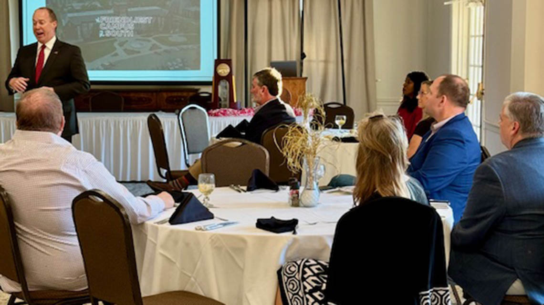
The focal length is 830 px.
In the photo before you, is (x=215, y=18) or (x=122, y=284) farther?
(x=215, y=18)

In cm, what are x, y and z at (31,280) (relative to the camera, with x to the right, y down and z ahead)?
(-100, 53, 343)

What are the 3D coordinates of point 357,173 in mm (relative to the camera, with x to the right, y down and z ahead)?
(299, 74, 2881)

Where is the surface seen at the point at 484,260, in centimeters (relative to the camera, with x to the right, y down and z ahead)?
(86, 44, 334)

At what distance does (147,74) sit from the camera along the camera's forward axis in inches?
458

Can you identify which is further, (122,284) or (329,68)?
(329,68)

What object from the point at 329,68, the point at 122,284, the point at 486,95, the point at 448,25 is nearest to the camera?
the point at 122,284

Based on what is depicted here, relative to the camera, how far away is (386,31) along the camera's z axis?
1135 cm

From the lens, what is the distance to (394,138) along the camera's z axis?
2865mm

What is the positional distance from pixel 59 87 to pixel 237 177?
5.75 feet

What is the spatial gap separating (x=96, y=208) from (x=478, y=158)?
7.39 feet

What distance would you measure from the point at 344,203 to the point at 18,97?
850 centimetres

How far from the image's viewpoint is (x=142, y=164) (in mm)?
9109

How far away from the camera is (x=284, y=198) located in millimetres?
4000

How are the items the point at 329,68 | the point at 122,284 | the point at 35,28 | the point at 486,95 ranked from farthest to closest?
the point at 329,68
the point at 486,95
the point at 35,28
the point at 122,284

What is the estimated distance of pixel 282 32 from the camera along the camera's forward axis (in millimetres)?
11438

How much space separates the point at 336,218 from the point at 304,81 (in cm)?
695

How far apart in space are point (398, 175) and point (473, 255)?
2.44ft

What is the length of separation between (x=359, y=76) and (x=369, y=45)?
0.44 metres

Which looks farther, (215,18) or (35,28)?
(215,18)

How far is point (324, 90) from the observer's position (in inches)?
453

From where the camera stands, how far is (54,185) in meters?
3.35

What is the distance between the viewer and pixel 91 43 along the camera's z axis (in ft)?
37.9
